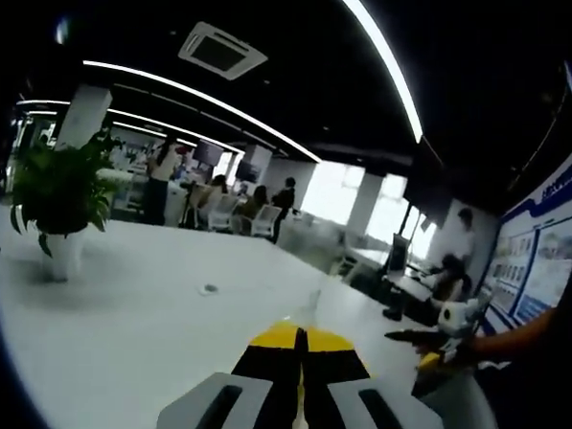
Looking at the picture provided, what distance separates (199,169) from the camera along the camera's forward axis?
322.6 cm

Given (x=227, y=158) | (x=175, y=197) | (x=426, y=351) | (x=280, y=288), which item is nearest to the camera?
(x=426, y=351)

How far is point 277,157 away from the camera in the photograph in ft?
21.175

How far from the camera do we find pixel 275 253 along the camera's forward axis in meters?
1.138

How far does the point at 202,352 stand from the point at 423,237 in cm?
434.1

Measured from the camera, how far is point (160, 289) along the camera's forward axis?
431 millimetres

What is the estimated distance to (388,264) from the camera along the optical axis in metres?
0.958

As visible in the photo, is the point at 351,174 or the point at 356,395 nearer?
the point at 356,395

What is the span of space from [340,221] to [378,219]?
3.135ft

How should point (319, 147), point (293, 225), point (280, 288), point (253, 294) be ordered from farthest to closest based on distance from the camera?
point (319, 147) → point (293, 225) → point (280, 288) → point (253, 294)

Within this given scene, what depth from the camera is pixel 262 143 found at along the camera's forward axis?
5821mm

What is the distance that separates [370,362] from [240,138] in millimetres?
6332

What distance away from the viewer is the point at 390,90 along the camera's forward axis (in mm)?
2061

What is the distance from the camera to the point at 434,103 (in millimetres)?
1753

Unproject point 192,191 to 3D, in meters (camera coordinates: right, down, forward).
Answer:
(-1.640, -0.428, 3.267)

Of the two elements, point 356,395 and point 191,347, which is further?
point 191,347

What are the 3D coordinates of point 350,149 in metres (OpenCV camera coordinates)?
(1.448, -1.511, 4.353)

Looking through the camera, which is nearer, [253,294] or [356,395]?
[356,395]

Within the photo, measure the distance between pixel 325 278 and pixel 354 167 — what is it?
177.25 inches

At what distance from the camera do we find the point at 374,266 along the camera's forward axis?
1.985 metres

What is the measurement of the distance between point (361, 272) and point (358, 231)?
253.8 centimetres

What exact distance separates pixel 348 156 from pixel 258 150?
105.92 inches

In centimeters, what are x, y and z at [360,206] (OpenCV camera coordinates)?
(177.0, -21.0, 460.8)
